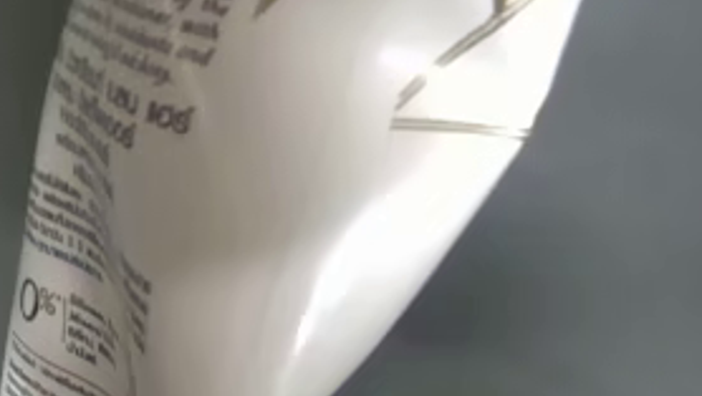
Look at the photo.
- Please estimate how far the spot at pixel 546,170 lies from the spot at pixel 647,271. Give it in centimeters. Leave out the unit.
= 2.0
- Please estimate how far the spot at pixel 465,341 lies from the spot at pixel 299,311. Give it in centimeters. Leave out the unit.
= 5.6
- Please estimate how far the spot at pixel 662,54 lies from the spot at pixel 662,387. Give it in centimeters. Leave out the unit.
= 4.7
